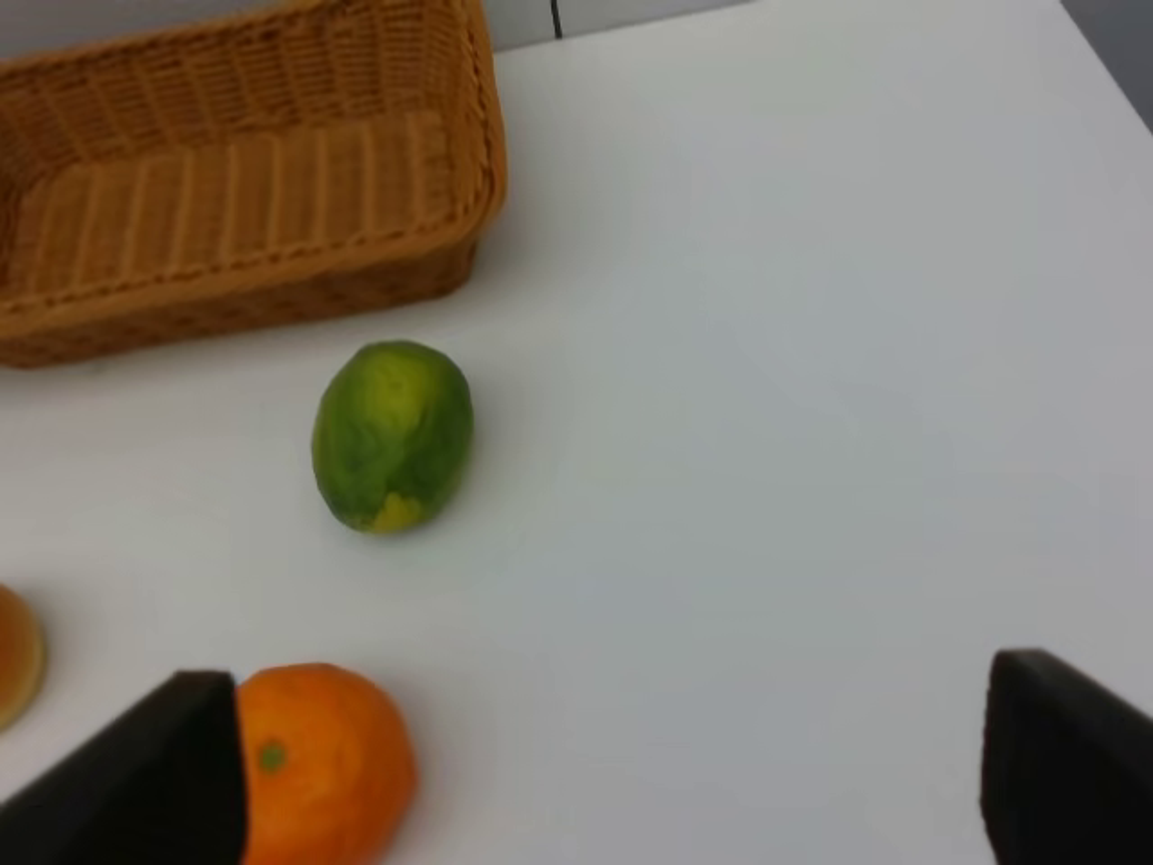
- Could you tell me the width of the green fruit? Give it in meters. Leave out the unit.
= 0.062
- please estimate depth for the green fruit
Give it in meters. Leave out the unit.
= 0.418
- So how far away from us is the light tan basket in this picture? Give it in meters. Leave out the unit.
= 0.582
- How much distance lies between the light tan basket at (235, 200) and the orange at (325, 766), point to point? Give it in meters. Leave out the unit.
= 0.345
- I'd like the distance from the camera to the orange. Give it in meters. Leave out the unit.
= 0.347
